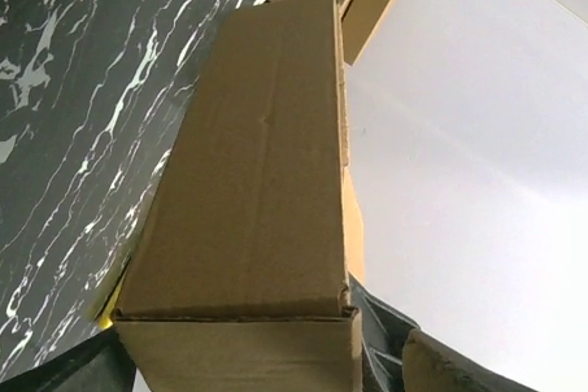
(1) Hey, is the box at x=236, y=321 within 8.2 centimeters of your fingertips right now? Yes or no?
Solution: yes
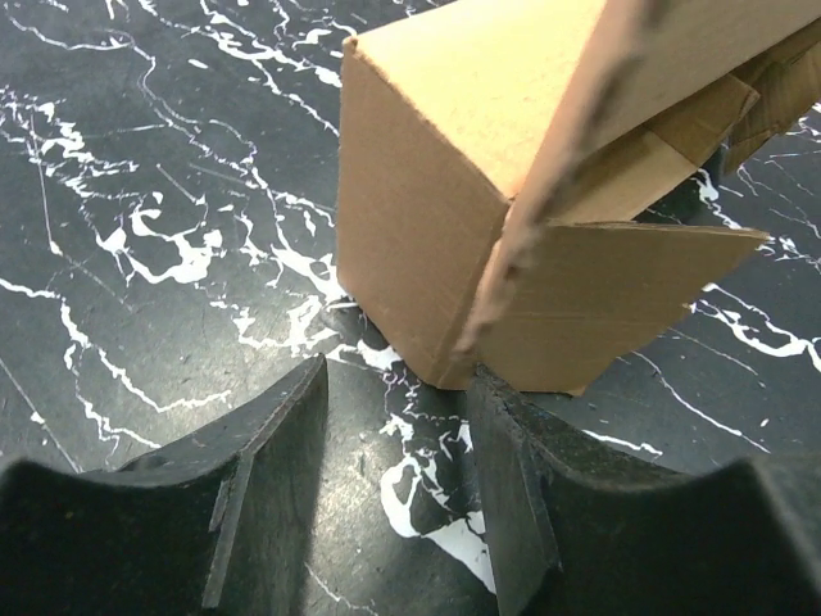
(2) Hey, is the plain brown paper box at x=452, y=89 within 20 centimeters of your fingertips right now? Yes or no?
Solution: yes
